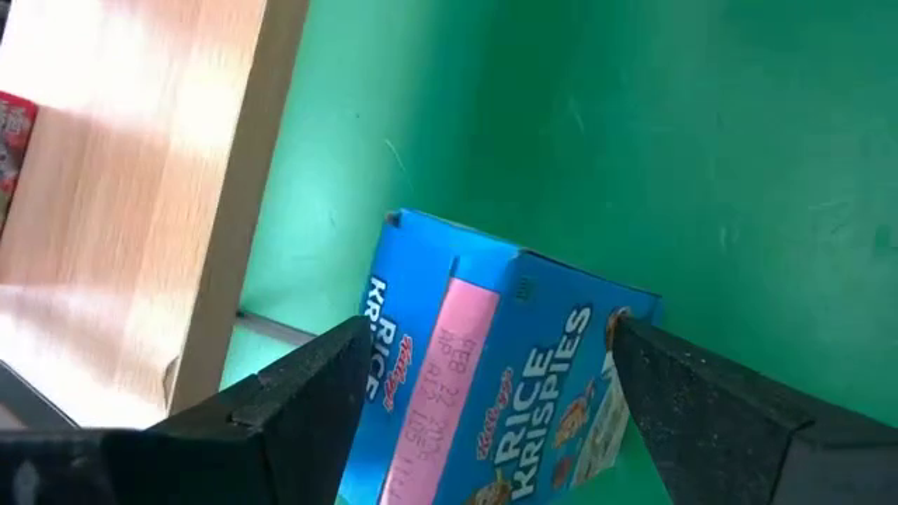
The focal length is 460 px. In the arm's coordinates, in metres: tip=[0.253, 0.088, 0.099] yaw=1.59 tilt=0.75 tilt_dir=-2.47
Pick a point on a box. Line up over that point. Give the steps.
Box: pixel (494, 422)
Spot straight below the gripper: (495, 336)
Error right in the image ~ 0.002 m
Error up in the image ~ -0.019 m
Image right, in the arm's axes = (cos(yaw), sin(yaw)) = (cos(1.59), sin(1.59)) = (-0.019, 1.000)
Image up, in the arm's axes = (-sin(yaw), cos(yaw)) = (-1.000, -0.019)
Move = error right * image right + error up * image up = 0.002 * (-0.019, 1.000) + (-0.019) * (-1.000, -0.019) = (0.019, 0.002) m
New position = tip + move = (0.253, 0.088) + (0.019, 0.002) = (0.272, 0.090) m
Length of the move = sqrt(0.019**2 + 0.002**2) = 0.019 m
Lined up already (within 0.02 m)? 0.019 < 0.02, so yes
